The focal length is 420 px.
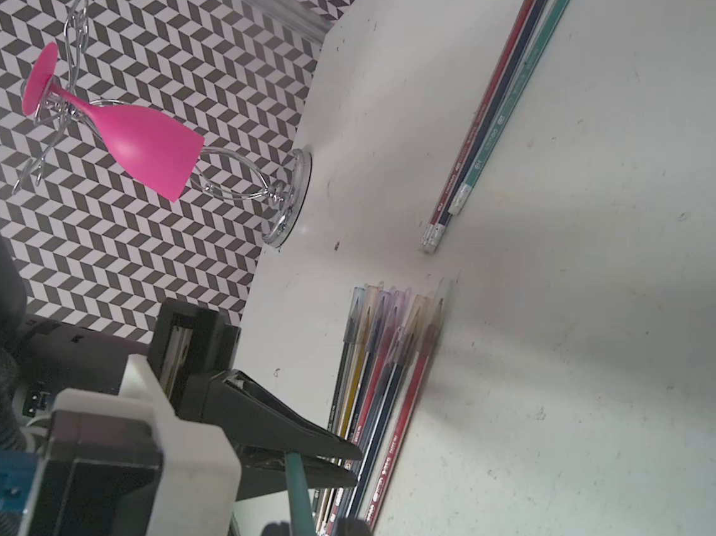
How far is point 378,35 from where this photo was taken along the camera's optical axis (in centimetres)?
50.4

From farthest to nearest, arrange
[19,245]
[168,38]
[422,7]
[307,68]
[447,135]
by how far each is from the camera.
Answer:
[307,68] → [168,38] → [19,245] → [422,7] → [447,135]

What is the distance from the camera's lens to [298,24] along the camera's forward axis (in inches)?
29.19

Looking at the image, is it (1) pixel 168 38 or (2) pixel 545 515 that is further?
(1) pixel 168 38

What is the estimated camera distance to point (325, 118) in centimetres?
58.4

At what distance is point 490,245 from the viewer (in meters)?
0.25

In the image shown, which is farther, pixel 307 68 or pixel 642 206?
pixel 307 68

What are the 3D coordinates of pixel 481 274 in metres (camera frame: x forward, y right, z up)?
(0.251, 0.067, -0.005)

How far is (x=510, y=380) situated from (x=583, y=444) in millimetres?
42

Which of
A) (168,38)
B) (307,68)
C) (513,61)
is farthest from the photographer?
(307,68)

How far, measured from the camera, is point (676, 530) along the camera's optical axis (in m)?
0.15

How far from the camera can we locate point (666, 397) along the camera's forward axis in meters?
0.16

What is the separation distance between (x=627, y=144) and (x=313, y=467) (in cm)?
19.2

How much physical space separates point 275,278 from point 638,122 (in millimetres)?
444

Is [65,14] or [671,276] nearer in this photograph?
[671,276]

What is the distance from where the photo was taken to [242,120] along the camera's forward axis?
71.4 cm

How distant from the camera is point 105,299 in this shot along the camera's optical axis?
629mm

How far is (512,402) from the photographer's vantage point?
0.682ft

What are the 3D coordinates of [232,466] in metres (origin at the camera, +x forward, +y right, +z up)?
(0.097, -0.031, -0.046)

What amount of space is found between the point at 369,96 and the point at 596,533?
0.41m

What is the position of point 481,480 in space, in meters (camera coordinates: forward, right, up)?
(0.207, 0.057, -0.096)

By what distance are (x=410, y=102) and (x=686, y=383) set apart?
29.2cm

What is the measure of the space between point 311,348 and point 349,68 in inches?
13.85
